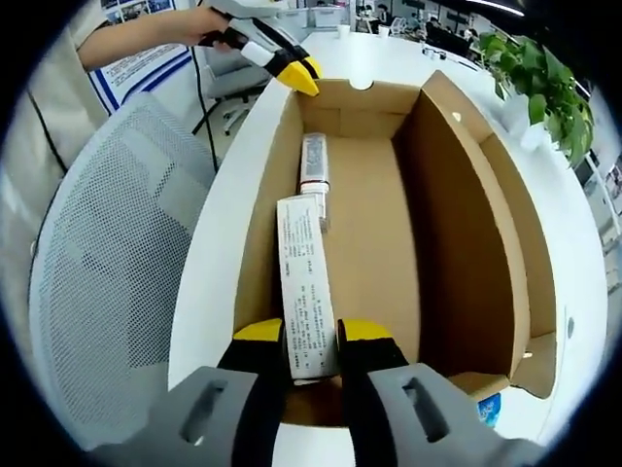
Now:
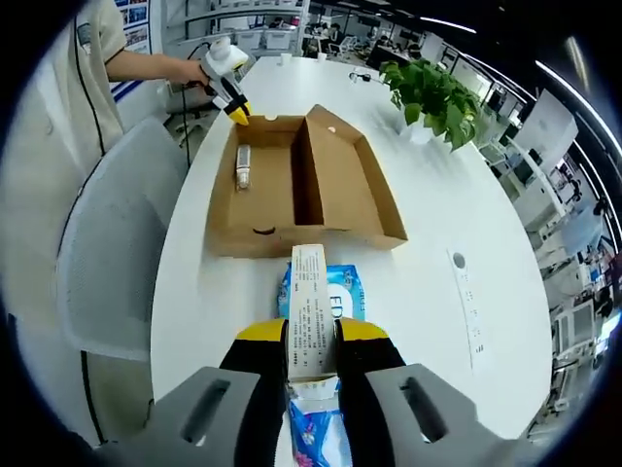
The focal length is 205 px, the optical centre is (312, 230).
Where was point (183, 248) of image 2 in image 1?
[203, 339]
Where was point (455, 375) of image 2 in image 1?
out of view
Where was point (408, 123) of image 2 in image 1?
[532, 122]
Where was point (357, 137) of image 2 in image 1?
[485, 134]
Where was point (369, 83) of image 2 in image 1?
[447, 62]
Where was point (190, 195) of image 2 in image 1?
[213, 227]
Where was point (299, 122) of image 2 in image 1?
[412, 96]
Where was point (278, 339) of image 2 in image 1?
on the gripper
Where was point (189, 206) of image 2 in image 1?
[211, 253]
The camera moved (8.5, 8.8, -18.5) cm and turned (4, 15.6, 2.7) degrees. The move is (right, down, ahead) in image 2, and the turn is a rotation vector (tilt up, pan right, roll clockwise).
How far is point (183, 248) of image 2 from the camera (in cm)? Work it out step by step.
Match in image 1: (203, 339)
Lens distortion: too large to triangulate
Depth by eye ≈ 30.0 cm
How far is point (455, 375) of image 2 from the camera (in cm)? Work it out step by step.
Match in image 1: out of view, so can't triangulate
Depth by eye ≈ 23.4 cm
